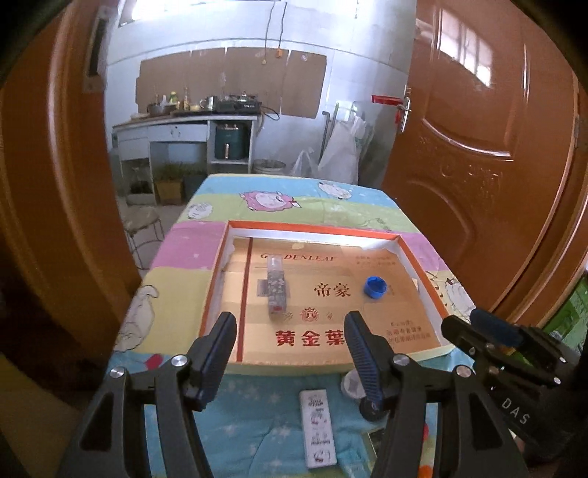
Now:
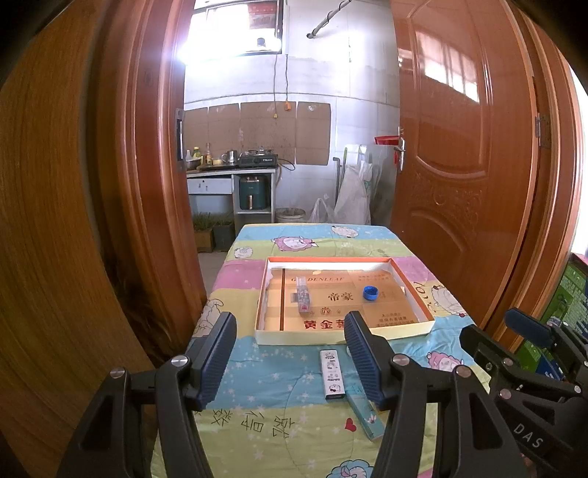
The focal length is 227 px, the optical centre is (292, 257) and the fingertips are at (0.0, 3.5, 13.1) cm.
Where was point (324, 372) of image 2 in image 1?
[306, 427]
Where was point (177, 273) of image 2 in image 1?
[78, 248]
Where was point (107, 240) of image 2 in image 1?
out of view
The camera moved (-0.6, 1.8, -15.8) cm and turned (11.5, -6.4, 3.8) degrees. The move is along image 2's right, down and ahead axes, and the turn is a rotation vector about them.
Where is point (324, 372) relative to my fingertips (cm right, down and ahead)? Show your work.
Same point in image 1: (306, 427)
Lens distortion: too large to triangulate
Depth ≈ 27.4 cm
Right of the camera ≈ 4.3 cm
Down from the camera ≈ 15.4 cm
Offset = (right, down, depth) − fingertips = (4.3, 15.4, 27.4) − (0.0, 3.5, 13.1) = (4.3, 11.9, 14.3) cm
If I closed now, would that point be between the fingertips? no
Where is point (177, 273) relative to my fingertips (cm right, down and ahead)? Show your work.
Same point in image 1: (78, 248)
Lens distortion: too large to triangulate
Depth ≈ 31.8 cm
Right of the camera ≈ -17.7 cm
Down from the camera ≈ 2.5 cm
Offset = (right, down, depth) − fingertips = (-17.7, 2.5, 31.8) − (0.0, 3.5, 13.1) = (-17.7, -1.0, 18.7) cm
If I closed now, would that point be between the fingertips? no
